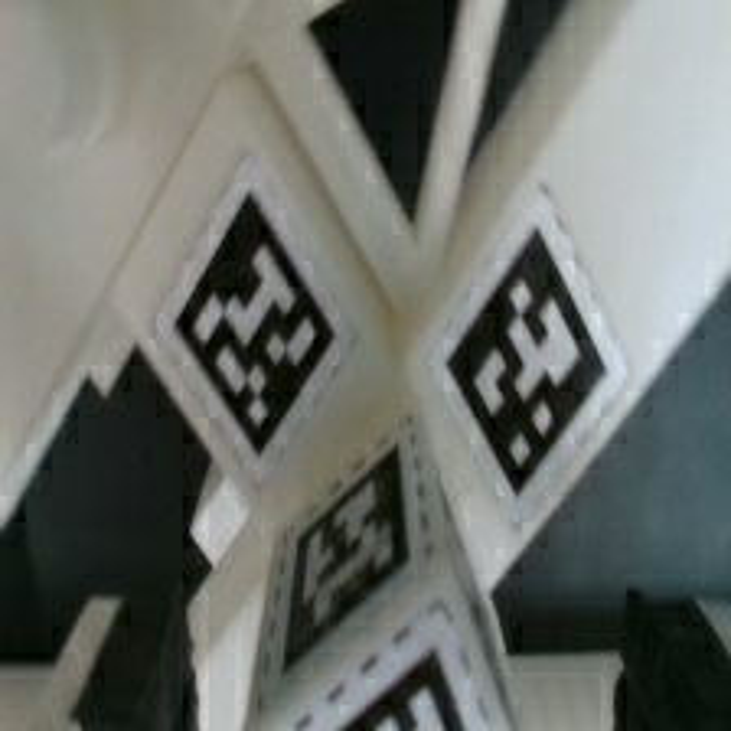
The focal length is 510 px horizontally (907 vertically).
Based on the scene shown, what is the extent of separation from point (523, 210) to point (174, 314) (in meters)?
0.060

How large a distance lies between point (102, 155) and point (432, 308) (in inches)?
2.22

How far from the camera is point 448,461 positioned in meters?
0.094

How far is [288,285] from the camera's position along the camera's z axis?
89 millimetres

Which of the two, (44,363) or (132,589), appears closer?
(44,363)

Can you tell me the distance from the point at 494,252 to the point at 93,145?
0.066 m

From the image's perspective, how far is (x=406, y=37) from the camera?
174mm

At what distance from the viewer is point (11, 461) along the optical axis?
0.312ft

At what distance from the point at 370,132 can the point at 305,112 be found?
92 mm

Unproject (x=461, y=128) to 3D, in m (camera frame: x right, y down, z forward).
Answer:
(0.016, -0.023, 0.092)

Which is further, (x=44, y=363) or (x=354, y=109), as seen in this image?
(x=354, y=109)

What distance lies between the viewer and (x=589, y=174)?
0.084 m

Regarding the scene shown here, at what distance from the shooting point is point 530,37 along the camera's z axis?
17.3 cm

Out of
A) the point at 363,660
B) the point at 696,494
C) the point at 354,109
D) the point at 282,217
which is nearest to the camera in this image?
the point at 363,660

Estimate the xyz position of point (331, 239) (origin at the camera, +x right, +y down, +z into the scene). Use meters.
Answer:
(-0.007, -0.012, 0.090)

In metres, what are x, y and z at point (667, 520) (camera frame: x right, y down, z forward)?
(0.119, 0.036, 0.207)

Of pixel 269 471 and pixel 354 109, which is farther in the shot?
pixel 354 109

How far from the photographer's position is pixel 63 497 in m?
0.210

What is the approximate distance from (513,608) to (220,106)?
0.584ft

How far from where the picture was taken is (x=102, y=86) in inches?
2.96

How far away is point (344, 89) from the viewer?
178 millimetres

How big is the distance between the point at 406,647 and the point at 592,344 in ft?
0.156

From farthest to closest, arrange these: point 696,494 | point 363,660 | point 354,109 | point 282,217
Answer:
point 696,494, point 354,109, point 282,217, point 363,660
